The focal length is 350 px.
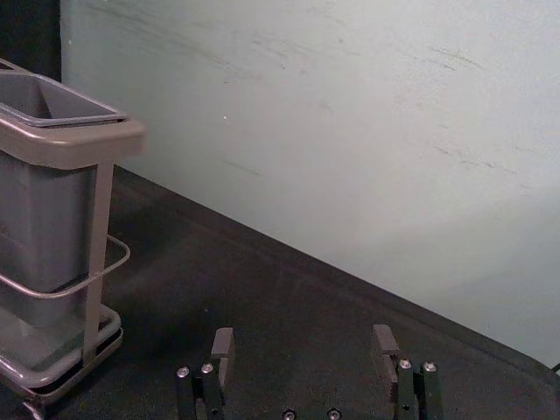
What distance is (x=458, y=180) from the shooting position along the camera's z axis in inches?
25.82

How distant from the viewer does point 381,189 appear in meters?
0.71

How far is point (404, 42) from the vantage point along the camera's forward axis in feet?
1.94

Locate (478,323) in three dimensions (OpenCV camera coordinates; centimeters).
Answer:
(44.1, 25.0, 76.0)

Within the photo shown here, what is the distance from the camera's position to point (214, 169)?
2.640ft

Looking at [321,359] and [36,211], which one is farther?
[321,359]

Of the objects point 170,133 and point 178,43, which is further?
point 170,133

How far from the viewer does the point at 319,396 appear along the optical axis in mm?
273

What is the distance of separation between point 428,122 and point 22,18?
85.5 cm

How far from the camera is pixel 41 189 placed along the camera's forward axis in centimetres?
16.1

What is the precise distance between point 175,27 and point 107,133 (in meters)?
0.65

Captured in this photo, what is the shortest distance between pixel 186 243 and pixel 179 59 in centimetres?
50.5

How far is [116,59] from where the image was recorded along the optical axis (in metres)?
0.77

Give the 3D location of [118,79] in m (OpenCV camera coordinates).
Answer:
(-0.371, -0.303, 0.786)

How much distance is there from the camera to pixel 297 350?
0.31m

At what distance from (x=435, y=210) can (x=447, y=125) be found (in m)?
0.17

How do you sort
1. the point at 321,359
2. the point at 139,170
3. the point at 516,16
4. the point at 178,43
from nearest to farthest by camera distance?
the point at 321,359
the point at 516,16
the point at 178,43
the point at 139,170

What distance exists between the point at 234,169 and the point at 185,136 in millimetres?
136

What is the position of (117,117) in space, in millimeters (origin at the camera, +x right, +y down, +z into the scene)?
(-88, -51, 186)

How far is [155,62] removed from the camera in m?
0.74

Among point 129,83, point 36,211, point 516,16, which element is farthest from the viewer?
point 129,83

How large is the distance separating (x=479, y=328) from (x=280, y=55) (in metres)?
0.73
